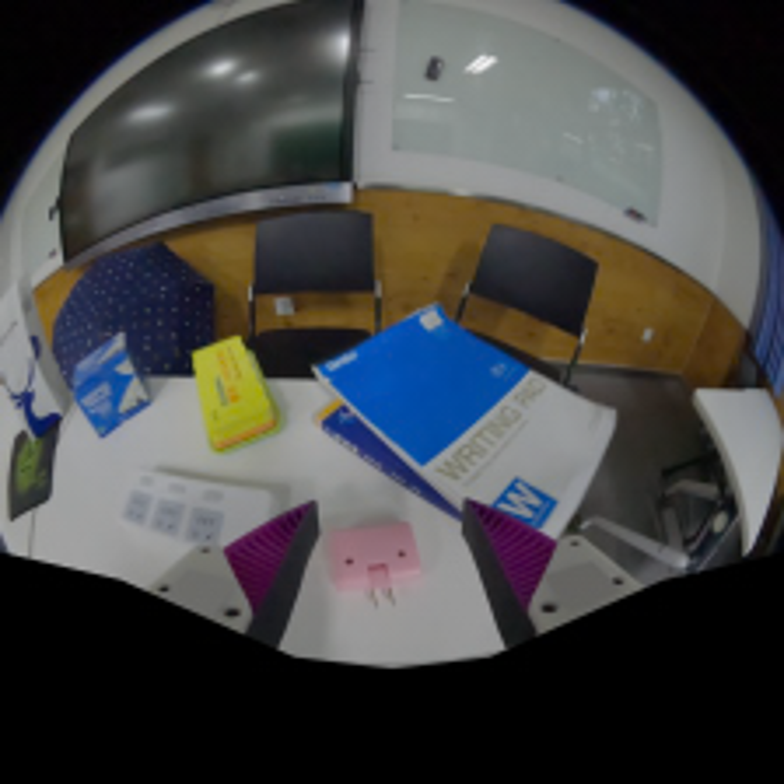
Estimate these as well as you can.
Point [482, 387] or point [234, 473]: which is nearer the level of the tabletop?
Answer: point [234, 473]
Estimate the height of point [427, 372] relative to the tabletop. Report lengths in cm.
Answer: 3.4
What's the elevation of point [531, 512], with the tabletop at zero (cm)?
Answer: 3.7
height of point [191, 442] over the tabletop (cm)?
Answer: 0.0
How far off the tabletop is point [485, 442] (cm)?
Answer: 2.9
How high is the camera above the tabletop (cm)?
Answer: 25.7
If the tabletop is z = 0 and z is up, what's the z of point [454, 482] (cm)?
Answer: 2.9
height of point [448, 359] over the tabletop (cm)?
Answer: 3.4
